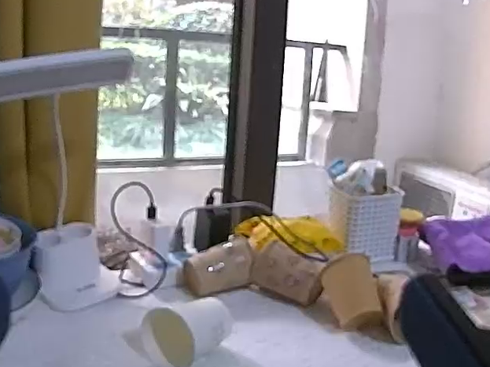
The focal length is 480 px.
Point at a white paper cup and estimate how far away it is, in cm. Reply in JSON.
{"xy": [181, 333], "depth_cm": 44.8}
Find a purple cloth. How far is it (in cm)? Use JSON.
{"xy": [487, 245], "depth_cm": 67.2}
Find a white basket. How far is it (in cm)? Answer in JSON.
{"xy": [364, 220], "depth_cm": 70.2}
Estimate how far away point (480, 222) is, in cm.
74.2
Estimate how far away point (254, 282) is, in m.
0.628
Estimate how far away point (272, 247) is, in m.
0.620
